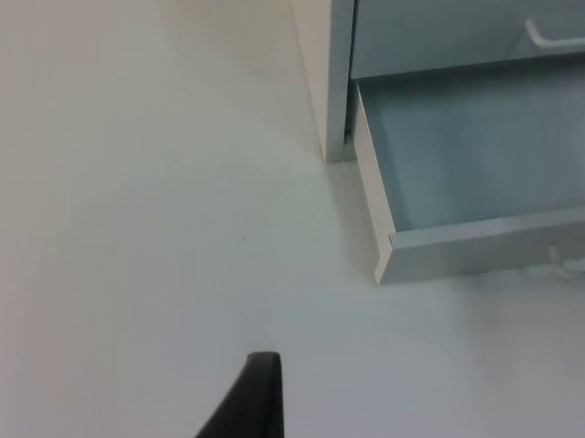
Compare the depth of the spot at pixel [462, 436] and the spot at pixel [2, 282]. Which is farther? The spot at pixel [2, 282]
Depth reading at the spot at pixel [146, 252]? Approx. 49.3 centimetres
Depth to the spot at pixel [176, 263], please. Approx. 48.7 centimetres
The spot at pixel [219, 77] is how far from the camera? Approx. 59.6 centimetres
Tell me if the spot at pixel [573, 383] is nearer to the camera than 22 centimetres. No
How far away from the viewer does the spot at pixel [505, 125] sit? Approx. 52.6 centimetres
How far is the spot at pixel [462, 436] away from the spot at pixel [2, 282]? Approx. 35.9 centimetres
